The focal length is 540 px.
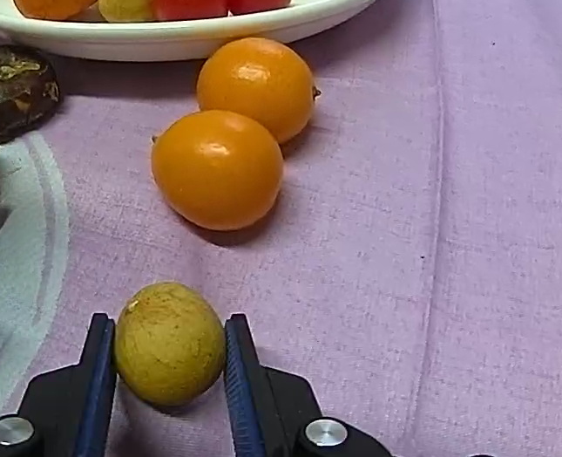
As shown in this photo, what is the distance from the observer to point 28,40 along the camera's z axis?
0.177 meters

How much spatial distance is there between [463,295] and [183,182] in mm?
88

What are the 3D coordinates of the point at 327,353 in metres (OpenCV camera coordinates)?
(0.013, 0.033, 0.141)

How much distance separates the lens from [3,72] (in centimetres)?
17.7

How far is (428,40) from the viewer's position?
0.224 meters

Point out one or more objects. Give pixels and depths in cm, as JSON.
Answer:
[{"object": "small yellow fruit", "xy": [168, 342], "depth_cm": 10.8}]

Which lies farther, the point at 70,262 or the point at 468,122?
the point at 468,122

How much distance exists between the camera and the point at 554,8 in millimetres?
245

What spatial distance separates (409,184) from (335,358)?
66 mm

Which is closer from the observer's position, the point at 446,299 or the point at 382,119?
the point at 446,299

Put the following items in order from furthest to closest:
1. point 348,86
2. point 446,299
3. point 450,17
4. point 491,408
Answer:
point 450,17, point 348,86, point 446,299, point 491,408

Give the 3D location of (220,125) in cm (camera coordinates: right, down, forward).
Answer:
(-1.7, -2.9, 14.8)

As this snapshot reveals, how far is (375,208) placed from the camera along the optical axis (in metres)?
0.170

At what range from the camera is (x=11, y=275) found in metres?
0.148

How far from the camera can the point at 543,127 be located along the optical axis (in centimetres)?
19.2

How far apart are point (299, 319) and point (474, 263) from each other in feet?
0.189

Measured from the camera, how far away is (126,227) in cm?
16.1

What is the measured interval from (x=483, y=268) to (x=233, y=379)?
0.089 metres
